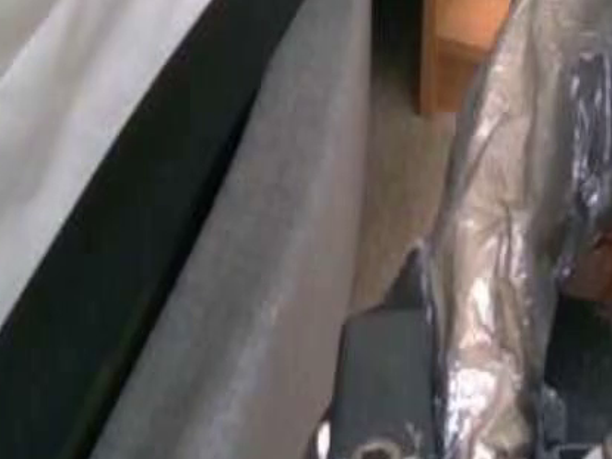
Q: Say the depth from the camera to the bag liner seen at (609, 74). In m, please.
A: 0.130 metres
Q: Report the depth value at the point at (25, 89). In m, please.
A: 0.150 metres
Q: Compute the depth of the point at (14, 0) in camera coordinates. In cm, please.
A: 13.5 centimetres
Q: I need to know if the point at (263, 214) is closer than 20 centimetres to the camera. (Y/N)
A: N
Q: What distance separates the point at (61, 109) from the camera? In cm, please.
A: 16.7 centimetres
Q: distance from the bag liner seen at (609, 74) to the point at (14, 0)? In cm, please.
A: 10.8 centimetres
